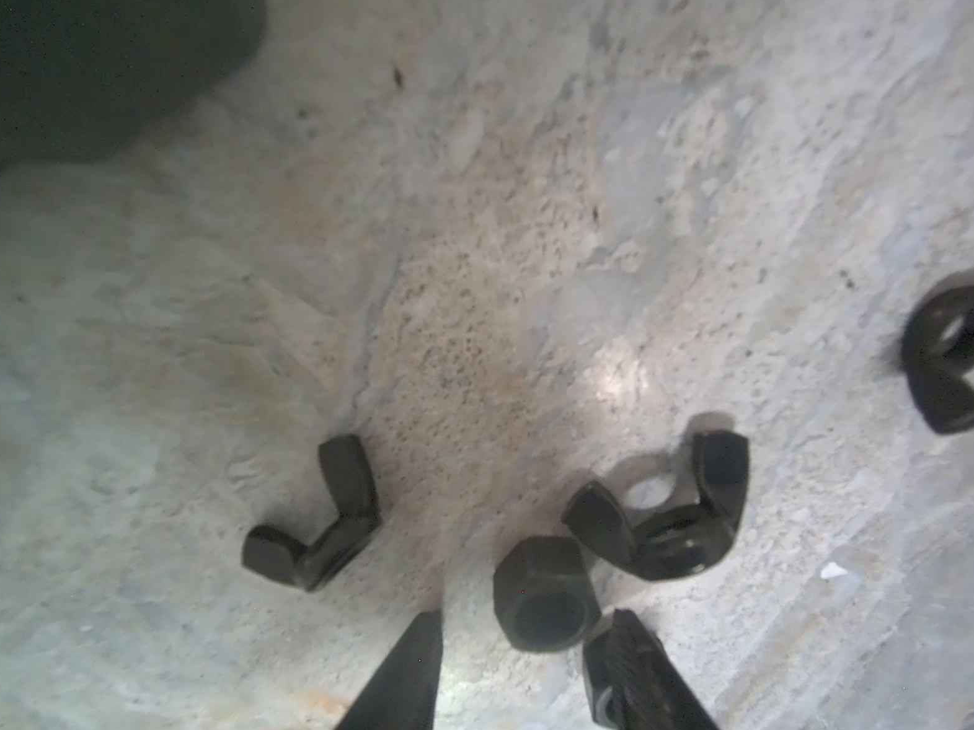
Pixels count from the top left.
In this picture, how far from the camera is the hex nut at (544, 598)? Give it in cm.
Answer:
about 8.5 centimetres
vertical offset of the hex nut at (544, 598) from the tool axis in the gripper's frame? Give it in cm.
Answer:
1.4 centimetres up
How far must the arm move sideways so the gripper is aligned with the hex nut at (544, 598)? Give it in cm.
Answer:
0.3 centimetres right
